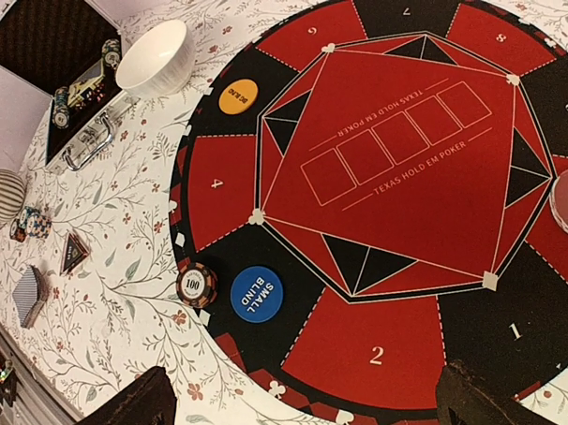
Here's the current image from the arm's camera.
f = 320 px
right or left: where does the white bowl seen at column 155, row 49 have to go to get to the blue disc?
Right.
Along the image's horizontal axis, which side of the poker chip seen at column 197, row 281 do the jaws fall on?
Right.
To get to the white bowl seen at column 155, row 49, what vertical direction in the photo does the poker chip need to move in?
Up.
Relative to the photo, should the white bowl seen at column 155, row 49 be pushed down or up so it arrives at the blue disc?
Down.
